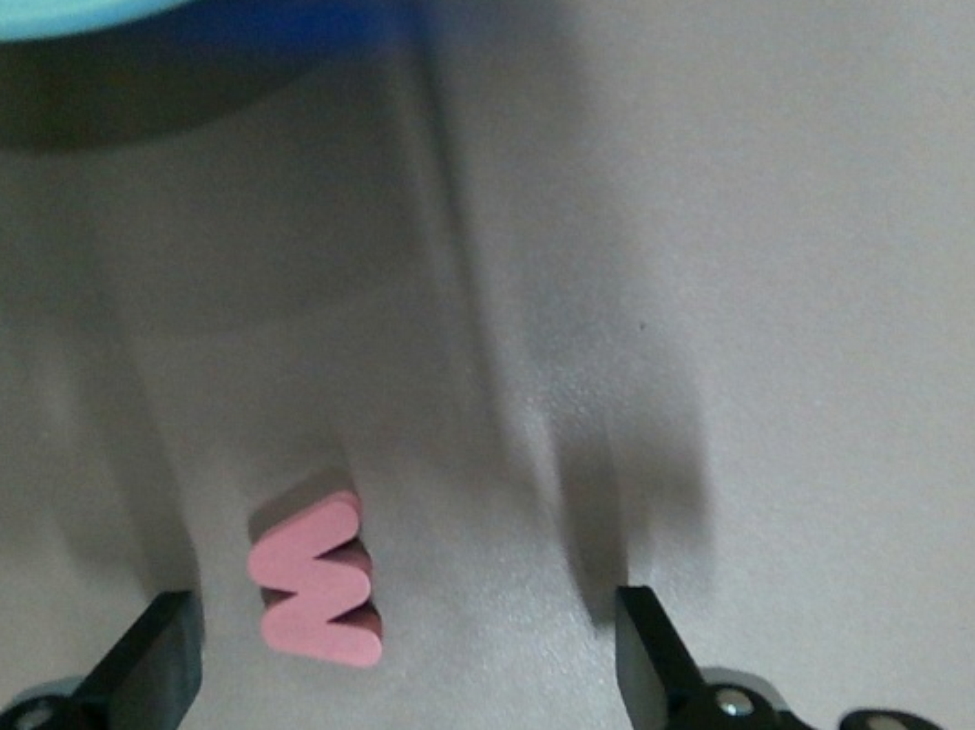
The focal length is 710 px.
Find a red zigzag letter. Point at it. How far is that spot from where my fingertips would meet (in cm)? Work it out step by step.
Where the fingertips would meet: pixel (408, 597), depth: about 16.4 cm
Red zigzag letter: pixel (298, 561), depth: about 14.4 cm
Ahead = object depth - fingertip depth = 14.4 - 16.4 = -2.0 cm
Right of the fingertips: about -2.1 cm
Down from the fingertips: about -1.5 cm
Total distance = sqrt(ahead^2 + right^2 + down^2) = sqrt((-2.0)^2 + (-2.1)^2 + (-1.5)^2) = 3.3 cm
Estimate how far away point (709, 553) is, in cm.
15.3
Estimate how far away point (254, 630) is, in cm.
15.3
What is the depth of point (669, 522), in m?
0.152
